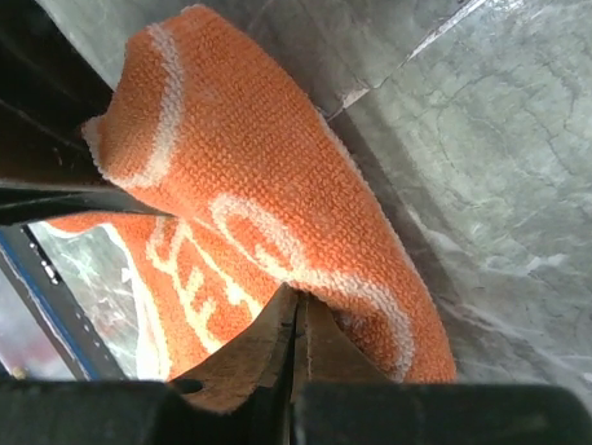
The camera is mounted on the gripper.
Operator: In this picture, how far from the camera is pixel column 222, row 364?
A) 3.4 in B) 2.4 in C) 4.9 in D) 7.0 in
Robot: A
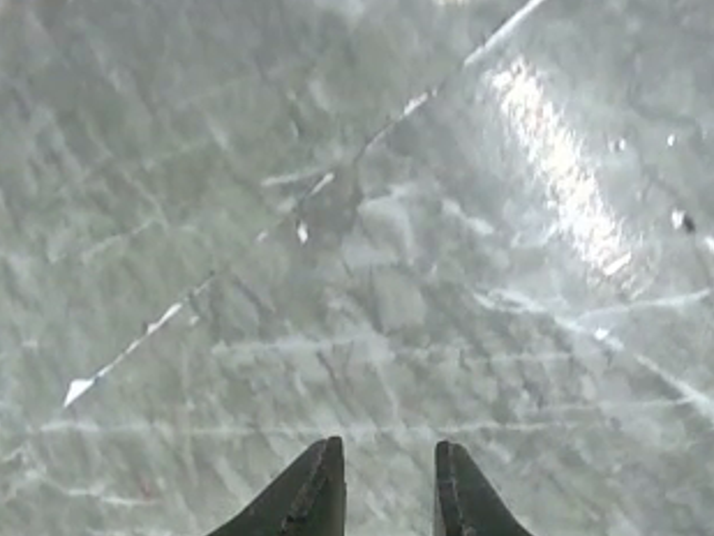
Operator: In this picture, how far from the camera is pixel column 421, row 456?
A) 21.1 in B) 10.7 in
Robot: B
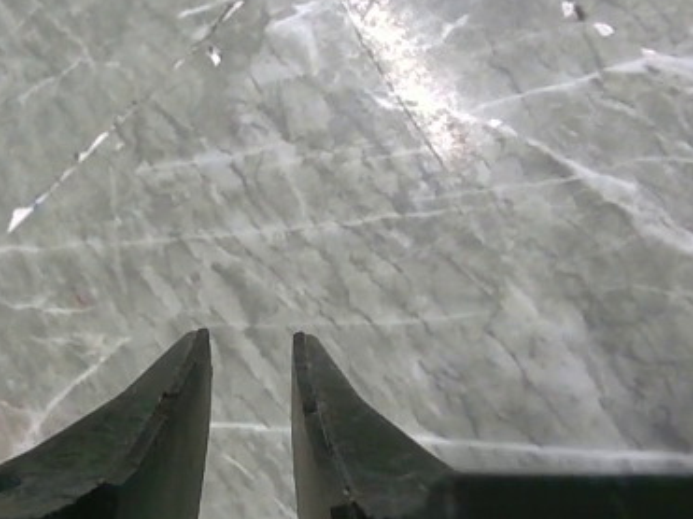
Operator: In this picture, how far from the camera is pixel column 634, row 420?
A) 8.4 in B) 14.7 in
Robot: A
